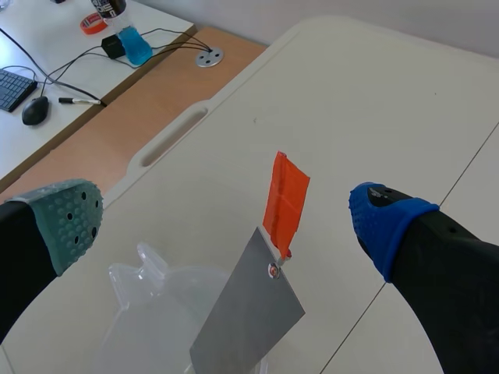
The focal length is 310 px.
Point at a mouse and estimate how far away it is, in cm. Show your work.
Location: (35, 112)
Edge pixels: (23, 110), (47, 110)
Apparent size = 47 - 23 = 24 px
True size ~ 6.0 cm
Distance = focal length * true size / apparent size = 310 * 6.0 / 24 = 77.5 cm
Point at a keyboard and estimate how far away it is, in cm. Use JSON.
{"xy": [16, 87], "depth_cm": 87.2}
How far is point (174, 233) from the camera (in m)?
0.299
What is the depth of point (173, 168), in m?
0.338
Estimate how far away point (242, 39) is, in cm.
80.1
